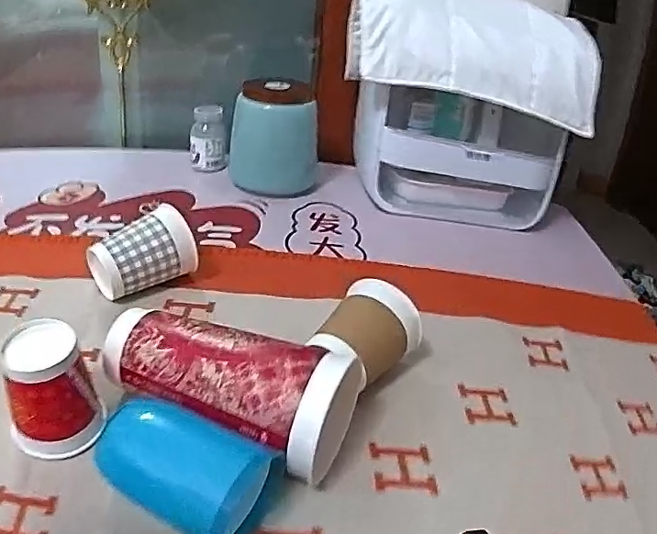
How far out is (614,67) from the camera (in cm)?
281.9

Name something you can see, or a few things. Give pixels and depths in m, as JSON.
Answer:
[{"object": "checked cup", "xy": [143, 251], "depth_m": 0.484}, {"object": "brown cup", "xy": [371, 329], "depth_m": 0.427}, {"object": "blue plastic cup", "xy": [183, 472], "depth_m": 0.290}, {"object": "tall red patterned cup", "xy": [233, 384], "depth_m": 0.338}]

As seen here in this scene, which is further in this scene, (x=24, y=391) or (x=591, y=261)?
(x=591, y=261)

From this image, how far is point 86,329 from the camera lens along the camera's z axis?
459 millimetres

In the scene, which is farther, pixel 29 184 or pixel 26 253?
pixel 29 184

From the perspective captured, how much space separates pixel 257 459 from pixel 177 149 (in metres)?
0.69

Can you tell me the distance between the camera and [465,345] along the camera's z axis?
0.52 meters

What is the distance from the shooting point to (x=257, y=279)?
0.56 meters

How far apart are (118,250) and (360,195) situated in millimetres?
374

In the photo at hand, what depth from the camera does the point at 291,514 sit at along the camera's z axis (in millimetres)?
339

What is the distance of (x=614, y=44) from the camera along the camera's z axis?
2.76 metres

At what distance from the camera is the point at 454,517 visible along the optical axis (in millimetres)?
356

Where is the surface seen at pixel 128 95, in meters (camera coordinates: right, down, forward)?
(-0.301, -0.283, 0.833)

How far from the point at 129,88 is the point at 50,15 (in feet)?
0.59

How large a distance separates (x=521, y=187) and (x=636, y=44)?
112.78 inches

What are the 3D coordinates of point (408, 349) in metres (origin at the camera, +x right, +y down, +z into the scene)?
(0.066, 0.064, 0.453)

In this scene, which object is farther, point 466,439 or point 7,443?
point 466,439

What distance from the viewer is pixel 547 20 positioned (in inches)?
24.39
